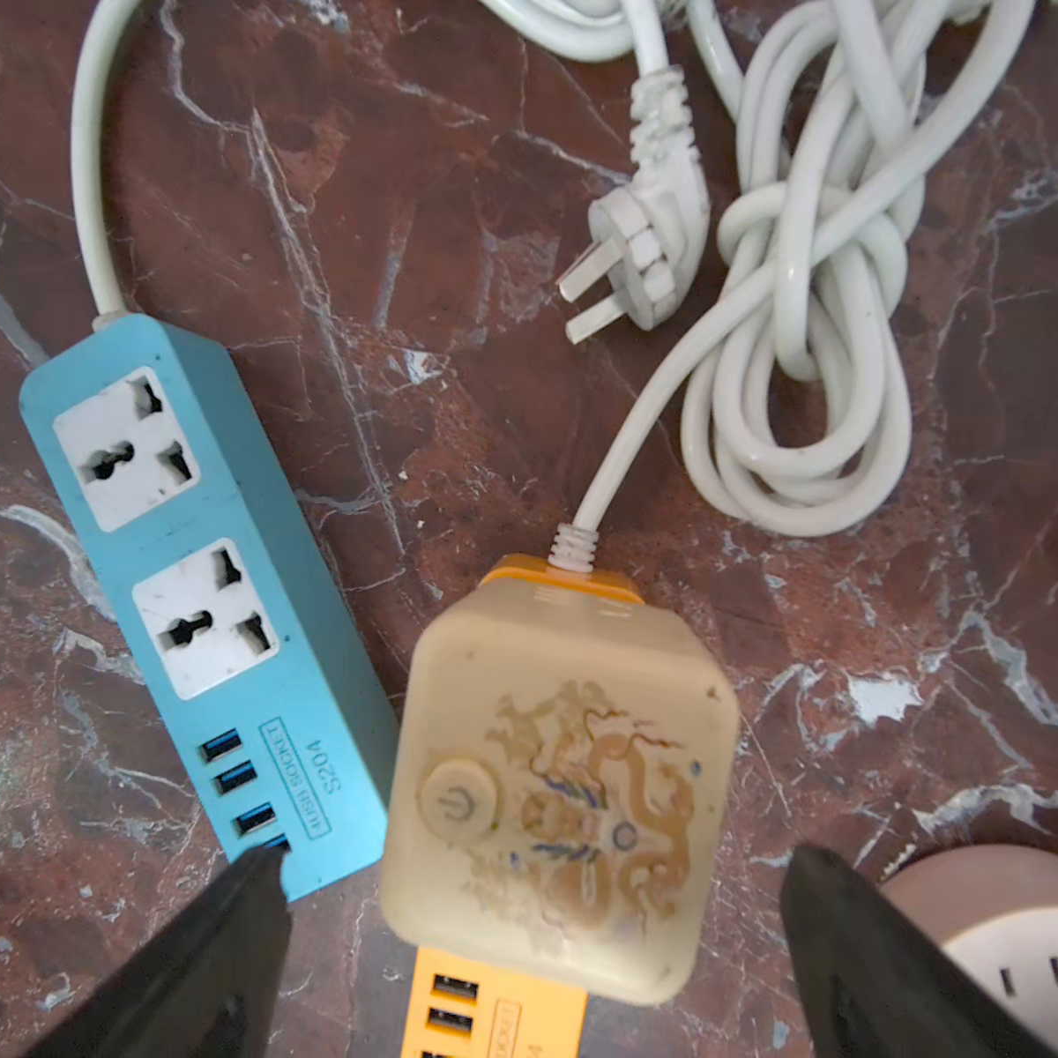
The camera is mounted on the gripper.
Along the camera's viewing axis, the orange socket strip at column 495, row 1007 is 0.17m out.
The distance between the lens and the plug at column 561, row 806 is 0.10m.
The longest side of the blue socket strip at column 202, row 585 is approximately 0.16m.
